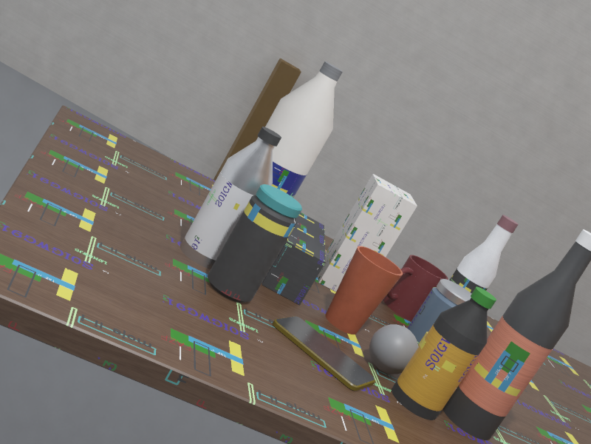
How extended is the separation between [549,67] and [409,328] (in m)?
3.36

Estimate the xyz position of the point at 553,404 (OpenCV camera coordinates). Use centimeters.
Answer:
(43.7, 30.8, 144.5)

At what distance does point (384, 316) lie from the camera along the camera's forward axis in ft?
4.56

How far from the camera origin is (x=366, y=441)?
943 mm

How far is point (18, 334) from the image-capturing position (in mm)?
2263

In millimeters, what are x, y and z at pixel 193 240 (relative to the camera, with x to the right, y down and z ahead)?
(-138, 26, 1160)

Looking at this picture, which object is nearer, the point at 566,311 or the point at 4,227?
the point at 4,227

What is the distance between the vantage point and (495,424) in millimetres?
1125

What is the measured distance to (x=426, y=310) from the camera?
133.5 centimetres

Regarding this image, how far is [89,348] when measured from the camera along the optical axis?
2.763 feet

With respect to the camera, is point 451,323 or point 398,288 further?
point 398,288

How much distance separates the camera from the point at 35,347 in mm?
2250

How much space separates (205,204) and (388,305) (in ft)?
1.43

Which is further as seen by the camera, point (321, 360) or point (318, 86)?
point (318, 86)

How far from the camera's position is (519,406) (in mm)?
1338

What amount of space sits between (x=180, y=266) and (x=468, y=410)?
1.386 feet

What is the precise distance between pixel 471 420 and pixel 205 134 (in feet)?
11.89

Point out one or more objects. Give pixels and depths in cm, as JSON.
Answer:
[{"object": "ball", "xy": [392, 348], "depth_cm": 112.7}, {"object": "box", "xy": [298, 260], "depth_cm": 120.6}]
